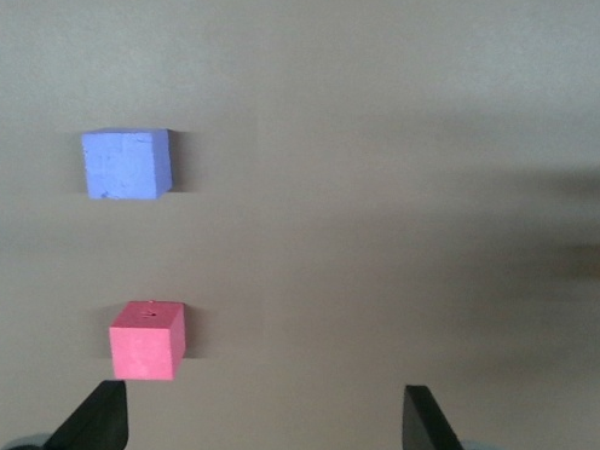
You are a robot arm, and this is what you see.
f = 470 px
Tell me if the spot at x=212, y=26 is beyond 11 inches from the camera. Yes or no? Yes
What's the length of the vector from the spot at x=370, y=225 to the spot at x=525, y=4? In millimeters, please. ~251 millimeters
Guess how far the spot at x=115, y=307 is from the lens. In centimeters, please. ~51.3 centimeters
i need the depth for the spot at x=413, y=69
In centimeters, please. ~45.0 centimeters
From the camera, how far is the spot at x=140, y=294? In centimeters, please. ~50.9 centimeters
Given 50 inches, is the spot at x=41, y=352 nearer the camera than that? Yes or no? Yes
